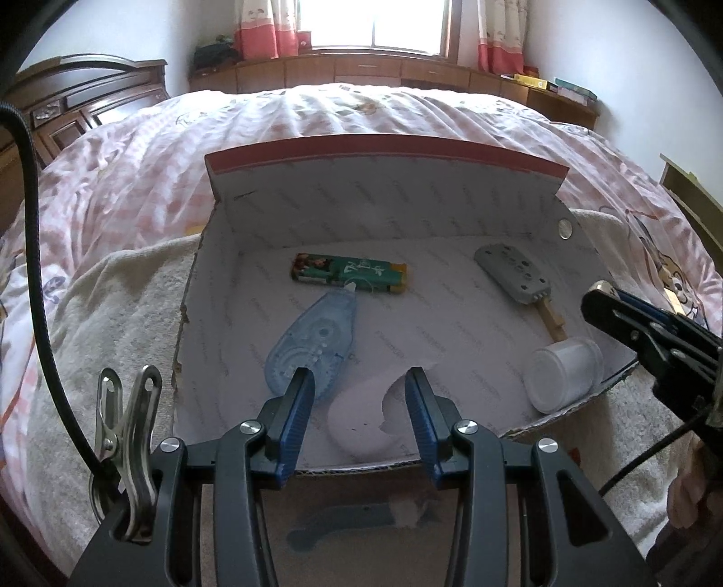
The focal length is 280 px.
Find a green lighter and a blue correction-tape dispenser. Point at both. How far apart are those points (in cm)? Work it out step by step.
Green lighter: at (350, 273), depth ≈ 18.5 cm
Blue correction-tape dispenser: at (312, 345), depth ≈ 15.4 cm
Offset across the image ≈ 4.9 cm
Depth offset = 18.5 - 15.4 = 3.1 cm
Straight-line distance = √(offset across the image² + depth offset²) = √(4.9² + 3.1²) = 5.8 cm
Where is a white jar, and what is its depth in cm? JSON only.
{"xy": [565, 372], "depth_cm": 11.7}
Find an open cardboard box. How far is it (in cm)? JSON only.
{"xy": [384, 207], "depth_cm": 19.7}
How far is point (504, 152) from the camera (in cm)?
15.9
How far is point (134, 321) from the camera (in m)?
0.17
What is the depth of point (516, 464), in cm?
6.2
